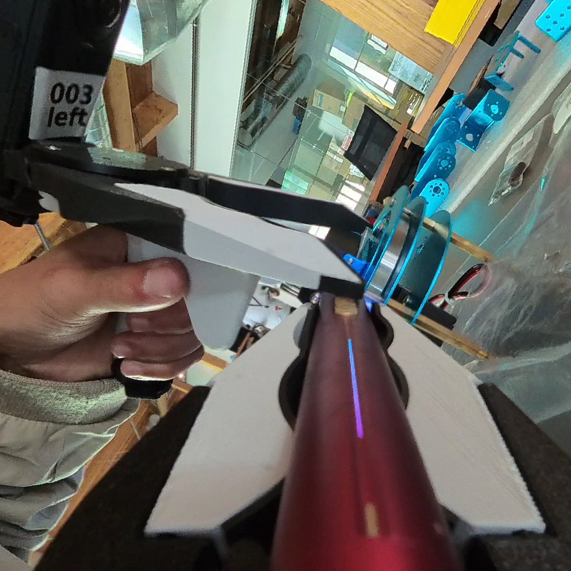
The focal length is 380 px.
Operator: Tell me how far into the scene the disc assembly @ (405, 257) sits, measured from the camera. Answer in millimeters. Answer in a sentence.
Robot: The disc assembly @ (405, 257) is at a depth of 172 mm.
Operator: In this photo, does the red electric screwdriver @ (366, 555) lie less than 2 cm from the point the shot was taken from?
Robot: no
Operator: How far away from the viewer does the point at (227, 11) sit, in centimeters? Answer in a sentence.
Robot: The point at (227, 11) has a depth from the camera of 426.0 cm.
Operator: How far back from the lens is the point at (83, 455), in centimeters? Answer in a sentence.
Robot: Relative to the camera, the point at (83, 455) sits at a depth of 27.6 cm.
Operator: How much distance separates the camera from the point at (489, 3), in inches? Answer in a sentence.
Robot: The range from the camera to the point at (489, 3) is 38.7 in.
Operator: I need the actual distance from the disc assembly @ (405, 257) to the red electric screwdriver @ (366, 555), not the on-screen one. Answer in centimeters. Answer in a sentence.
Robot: The red electric screwdriver @ (366, 555) lies at a distance from the disc assembly @ (405, 257) of about 14.8 cm.
